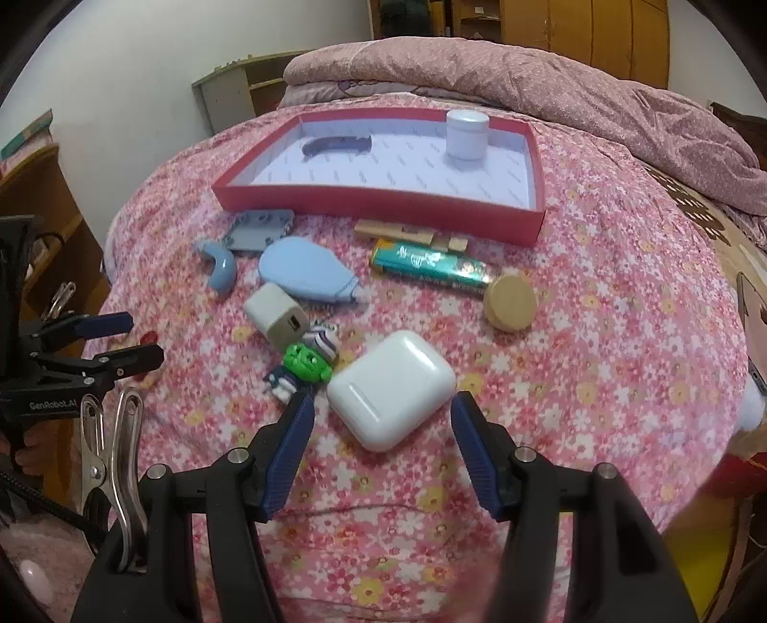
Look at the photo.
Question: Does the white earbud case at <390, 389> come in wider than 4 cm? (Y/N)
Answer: Y

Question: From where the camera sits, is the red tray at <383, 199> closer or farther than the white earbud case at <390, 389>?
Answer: farther

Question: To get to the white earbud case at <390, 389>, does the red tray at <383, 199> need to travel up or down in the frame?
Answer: down

